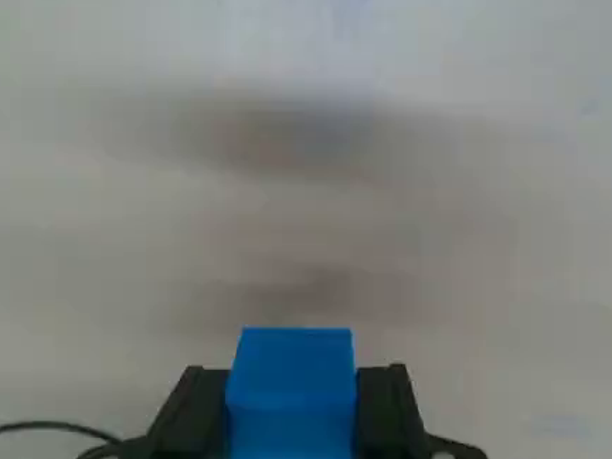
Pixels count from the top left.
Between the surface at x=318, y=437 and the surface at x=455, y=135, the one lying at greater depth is the surface at x=455, y=135.
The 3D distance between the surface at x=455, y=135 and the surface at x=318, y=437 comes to 0.17 m.
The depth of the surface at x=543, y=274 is 0.28 m.
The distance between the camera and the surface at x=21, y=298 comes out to 0.29 m.
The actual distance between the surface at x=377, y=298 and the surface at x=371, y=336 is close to 0.02 m.
